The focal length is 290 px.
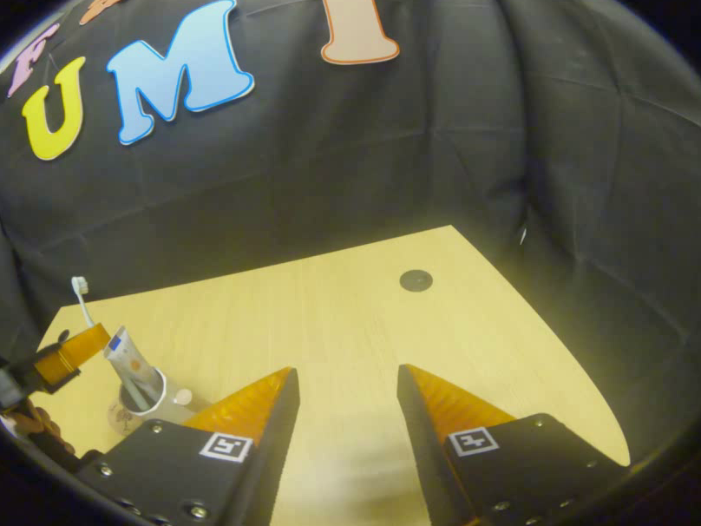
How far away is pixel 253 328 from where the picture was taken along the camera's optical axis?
0.421 meters

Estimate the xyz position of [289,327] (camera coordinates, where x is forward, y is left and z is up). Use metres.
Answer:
(0.417, 0.095, -0.115)

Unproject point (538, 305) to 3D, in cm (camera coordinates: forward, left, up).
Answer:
(59.6, -48.8, -12.9)

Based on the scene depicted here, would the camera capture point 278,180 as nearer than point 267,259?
Yes

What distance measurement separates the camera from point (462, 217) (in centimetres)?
61.0

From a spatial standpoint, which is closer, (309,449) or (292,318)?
(309,449)

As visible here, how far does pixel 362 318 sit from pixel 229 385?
227mm

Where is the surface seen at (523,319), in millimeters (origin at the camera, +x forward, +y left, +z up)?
(347, -256, -98)

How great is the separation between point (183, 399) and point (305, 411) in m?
0.145

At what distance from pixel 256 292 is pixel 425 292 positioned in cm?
30.7

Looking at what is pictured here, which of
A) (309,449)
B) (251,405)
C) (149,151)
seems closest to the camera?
(251,405)

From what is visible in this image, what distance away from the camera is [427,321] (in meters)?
0.386

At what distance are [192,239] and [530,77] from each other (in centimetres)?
88.5

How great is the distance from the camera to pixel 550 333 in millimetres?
312

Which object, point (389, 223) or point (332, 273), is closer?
point (332, 273)

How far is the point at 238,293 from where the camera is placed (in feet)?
1.655

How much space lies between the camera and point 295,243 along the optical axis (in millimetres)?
590

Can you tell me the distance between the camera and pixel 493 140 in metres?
0.508

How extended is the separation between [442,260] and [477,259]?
0.069 meters

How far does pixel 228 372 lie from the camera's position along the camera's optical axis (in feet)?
1.137

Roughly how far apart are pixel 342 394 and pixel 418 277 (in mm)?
259

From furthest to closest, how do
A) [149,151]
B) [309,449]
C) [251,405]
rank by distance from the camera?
[149,151] → [309,449] → [251,405]

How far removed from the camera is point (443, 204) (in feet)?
1.921
